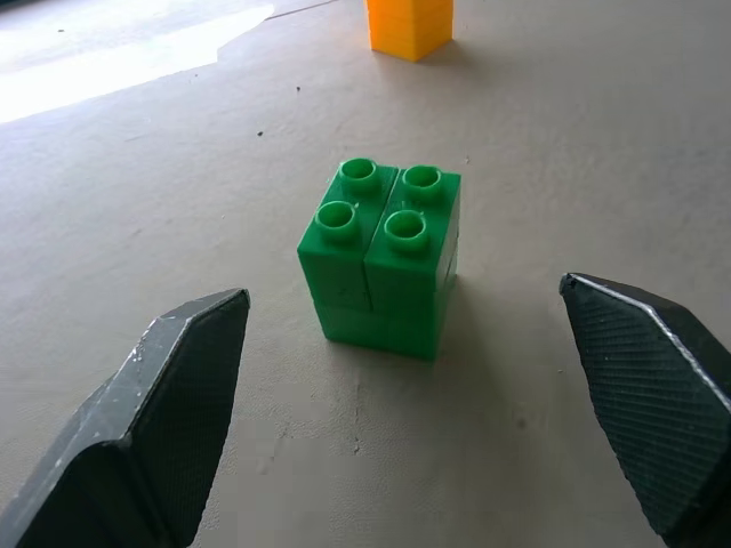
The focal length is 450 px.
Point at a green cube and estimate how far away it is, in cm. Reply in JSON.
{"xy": [382, 257], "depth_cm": 10.1}
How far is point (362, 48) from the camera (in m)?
0.251
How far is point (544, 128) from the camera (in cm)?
18.5
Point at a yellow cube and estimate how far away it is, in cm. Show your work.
Location: (409, 26)
Edge pixels: (369, 30), (452, 30)
Span in pixels = 452 - 369 = 83 px
Real span ≈ 4.5 cm
Depth = focal length × real span / span in pixels = 450 × 4.5 / 83 = 24.4 cm
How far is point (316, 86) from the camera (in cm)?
23.0
